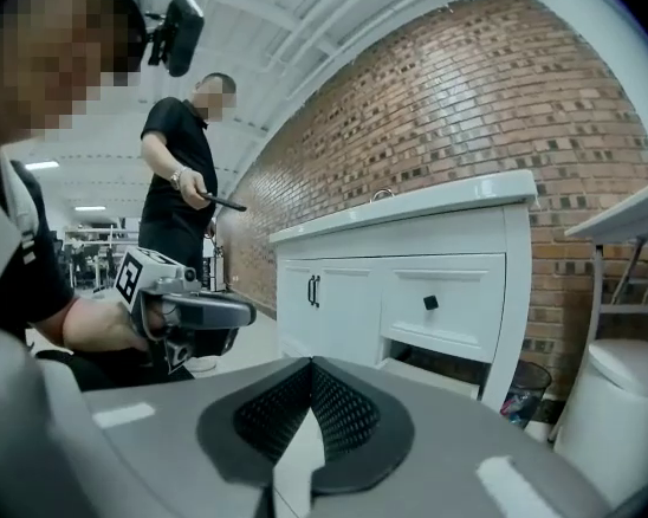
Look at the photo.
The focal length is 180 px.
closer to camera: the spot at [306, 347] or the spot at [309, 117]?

Pretty sure it's the spot at [306, 347].

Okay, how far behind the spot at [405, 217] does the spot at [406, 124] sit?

Roughly 15.9 in farther from the camera.

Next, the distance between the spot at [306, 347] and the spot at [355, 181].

About 40.0 in.

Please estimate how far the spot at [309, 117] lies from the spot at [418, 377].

I get 81.3 in.

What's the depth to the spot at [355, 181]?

Looks like 44.1 in.

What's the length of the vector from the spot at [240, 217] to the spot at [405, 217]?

Just about 133.3 in.

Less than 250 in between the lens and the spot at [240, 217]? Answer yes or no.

yes

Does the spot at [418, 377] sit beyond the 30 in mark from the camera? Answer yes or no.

no

